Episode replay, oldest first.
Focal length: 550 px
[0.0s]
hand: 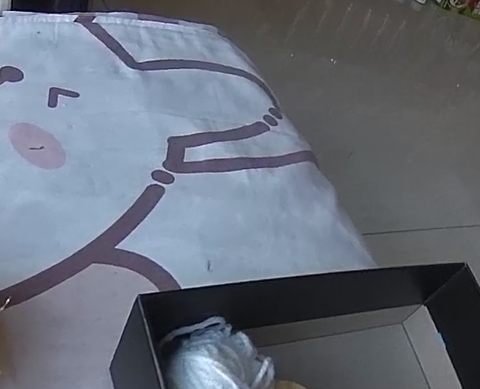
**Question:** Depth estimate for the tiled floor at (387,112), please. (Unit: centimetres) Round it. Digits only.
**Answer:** 89

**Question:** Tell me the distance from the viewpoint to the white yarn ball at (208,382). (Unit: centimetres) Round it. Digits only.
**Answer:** 20

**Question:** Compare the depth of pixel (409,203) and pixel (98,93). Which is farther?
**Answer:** pixel (409,203)

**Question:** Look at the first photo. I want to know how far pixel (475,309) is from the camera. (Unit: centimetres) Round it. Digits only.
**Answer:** 29

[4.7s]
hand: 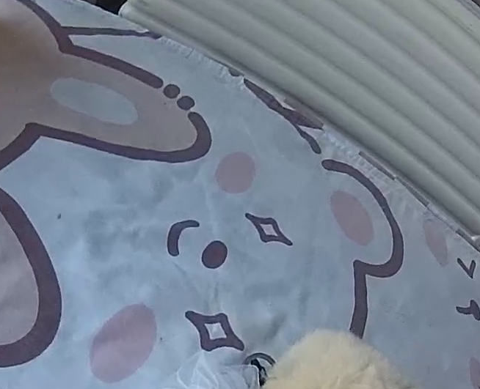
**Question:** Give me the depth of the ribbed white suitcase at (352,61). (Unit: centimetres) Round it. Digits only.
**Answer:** 46

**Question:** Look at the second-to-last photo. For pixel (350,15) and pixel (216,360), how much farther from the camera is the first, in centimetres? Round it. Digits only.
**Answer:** 93

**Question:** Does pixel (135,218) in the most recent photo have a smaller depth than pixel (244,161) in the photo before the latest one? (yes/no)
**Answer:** Yes

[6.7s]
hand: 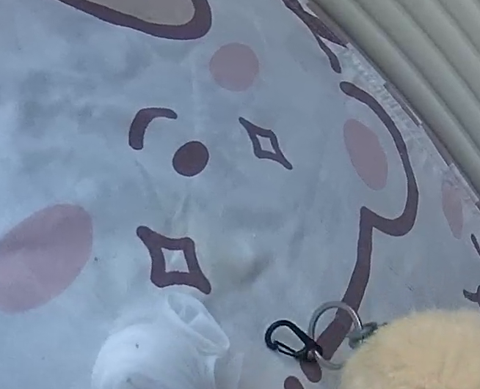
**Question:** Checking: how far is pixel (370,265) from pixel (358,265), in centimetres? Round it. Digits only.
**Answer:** 1

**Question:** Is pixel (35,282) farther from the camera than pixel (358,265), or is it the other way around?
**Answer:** pixel (358,265)

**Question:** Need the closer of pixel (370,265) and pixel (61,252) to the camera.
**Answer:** pixel (61,252)

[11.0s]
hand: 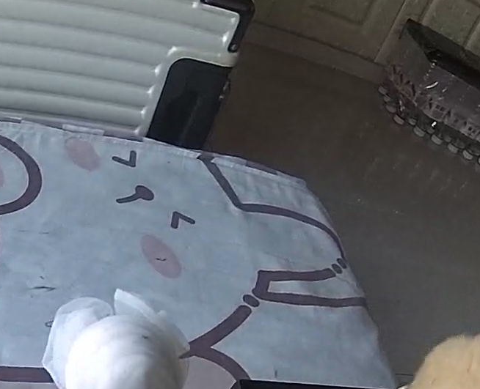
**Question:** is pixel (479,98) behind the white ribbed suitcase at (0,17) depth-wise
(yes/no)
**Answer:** Yes

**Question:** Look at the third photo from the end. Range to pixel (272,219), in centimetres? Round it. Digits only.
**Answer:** 39

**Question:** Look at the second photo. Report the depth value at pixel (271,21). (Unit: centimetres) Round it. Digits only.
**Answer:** 46

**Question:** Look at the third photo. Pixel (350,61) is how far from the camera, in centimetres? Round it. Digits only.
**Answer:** 39

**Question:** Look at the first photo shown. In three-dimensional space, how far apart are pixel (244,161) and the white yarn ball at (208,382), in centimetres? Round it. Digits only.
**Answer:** 21

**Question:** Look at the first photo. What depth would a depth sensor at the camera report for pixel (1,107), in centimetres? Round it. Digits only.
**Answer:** 35

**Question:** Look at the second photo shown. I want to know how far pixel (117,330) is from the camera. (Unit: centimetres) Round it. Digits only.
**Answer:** 27

